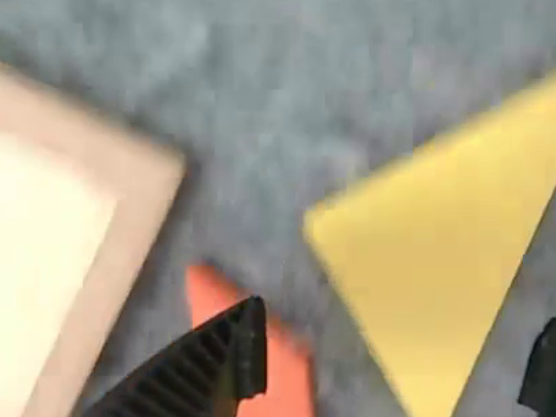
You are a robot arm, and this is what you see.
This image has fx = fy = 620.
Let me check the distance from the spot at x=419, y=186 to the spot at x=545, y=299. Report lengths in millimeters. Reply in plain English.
The direct distance between the spot at x=419, y=186 and the spot at x=545, y=299 works out to 46 millimeters.
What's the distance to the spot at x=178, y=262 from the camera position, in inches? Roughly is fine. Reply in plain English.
The camera is separated from the spot at x=178, y=262 by 6 inches.
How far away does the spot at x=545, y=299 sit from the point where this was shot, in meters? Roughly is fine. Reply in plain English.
The camera sees the spot at x=545, y=299 at a depth of 0.15 meters.
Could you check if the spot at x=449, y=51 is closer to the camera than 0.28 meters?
yes
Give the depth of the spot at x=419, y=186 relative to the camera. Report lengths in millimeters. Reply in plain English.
The depth of the spot at x=419, y=186 is 133 millimeters.
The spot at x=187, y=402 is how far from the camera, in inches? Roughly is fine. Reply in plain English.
The range from the camera to the spot at x=187, y=402 is 4 inches.
